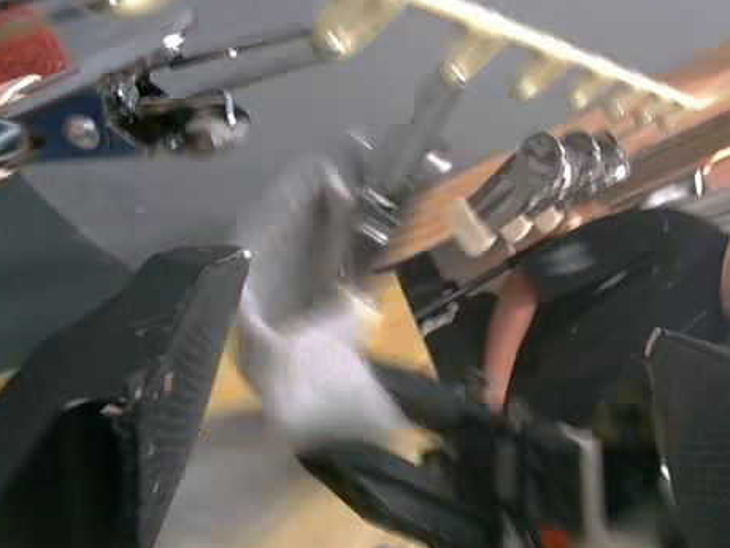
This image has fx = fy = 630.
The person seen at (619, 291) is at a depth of 38.4 in.
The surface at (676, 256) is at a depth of 38.2 in.
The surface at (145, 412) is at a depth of 2.5 in.
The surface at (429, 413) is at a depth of 7.9 in.
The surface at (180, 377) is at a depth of 2.9 in.
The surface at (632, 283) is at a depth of 38.4 in.
